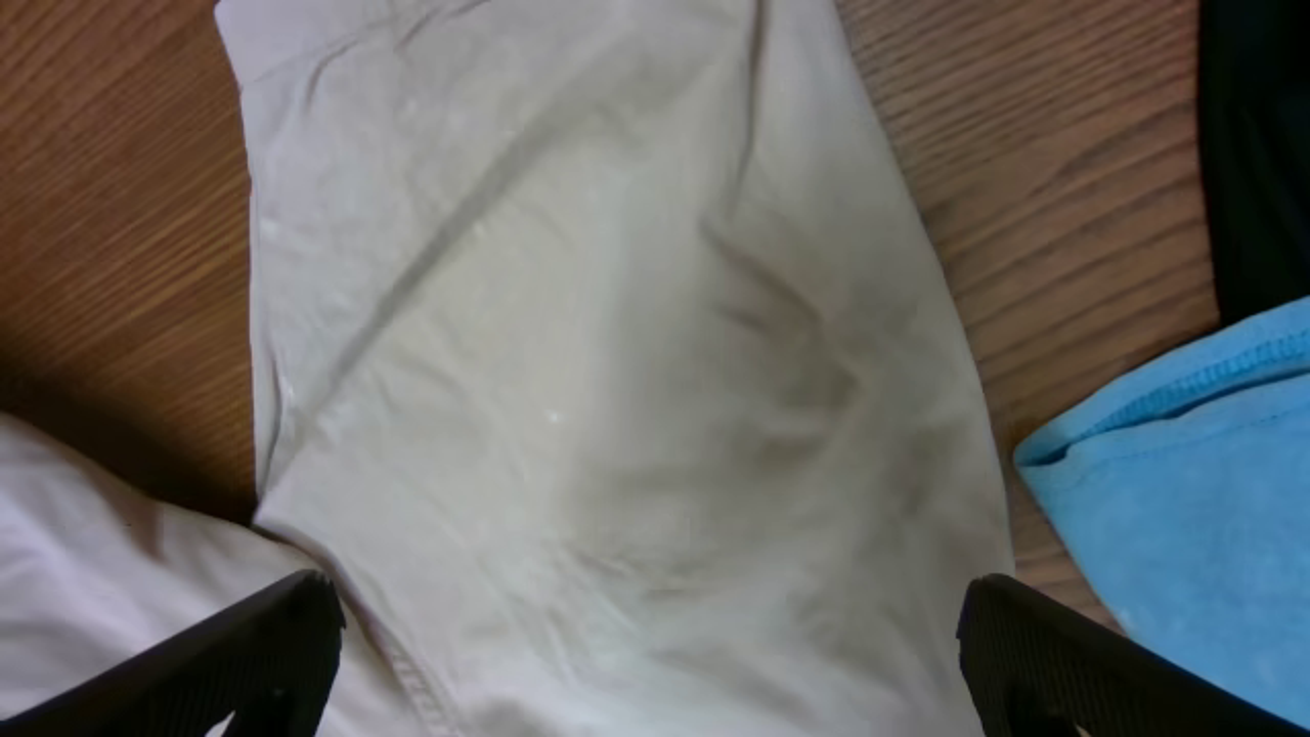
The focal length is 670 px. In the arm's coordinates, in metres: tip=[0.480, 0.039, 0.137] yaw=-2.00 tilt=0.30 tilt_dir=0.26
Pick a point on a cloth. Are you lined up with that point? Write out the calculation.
Cloth: at (629, 463)
Spot straight below the gripper: (730, 388)
Gap right in the image ≈ -0.036 m
Gap up in the image ≈ -0.031 m
Image right, in the arm's axes = (cos(yaw), sin(yaw)) = (cos(-2.00), sin(-2.00)) = (-0.416, -0.909)
Image up, in the arm's axes = (-sin(yaw), cos(yaw)) = (0.909, -0.416)
Move = gap right · image right + gap up · image up = -0.036 · (-0.416, -0.909) + (-0.031) · (0.909, -0.416) = (-0.013, 0.046) m
New position = tip + move = (0.480, 0.039) + (-0.013, 0.046) = (0.467, 0.085) m
Distance to move = √((-0.013)² + 0.046²) = 0.048 m
Lined up (within 0.02 m)? 0.048 ≥ 0.02, so no
